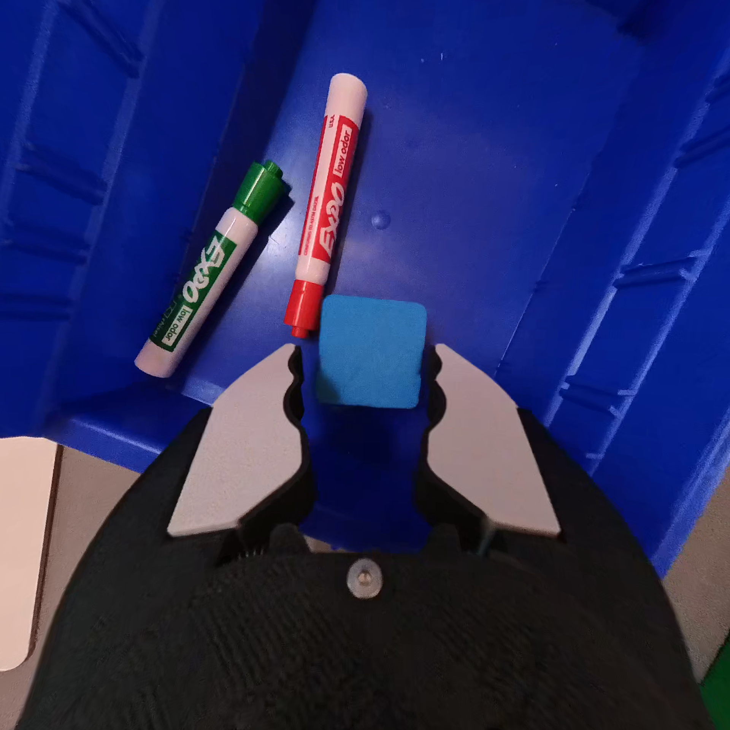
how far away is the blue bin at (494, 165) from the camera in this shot Roughly 16.0cm.
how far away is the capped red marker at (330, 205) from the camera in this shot Roughly 14.6cm.
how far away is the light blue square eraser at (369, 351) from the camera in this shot Roughly 12.7cm.
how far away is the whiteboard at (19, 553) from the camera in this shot Roughly 18.7cm.
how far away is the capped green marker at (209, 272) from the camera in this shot Roughly 15.0cm.
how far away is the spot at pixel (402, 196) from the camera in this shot Roughly 16.2cm.
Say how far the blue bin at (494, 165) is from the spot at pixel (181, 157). They're about 15.2cm apart.
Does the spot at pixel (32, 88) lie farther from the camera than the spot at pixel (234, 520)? yes
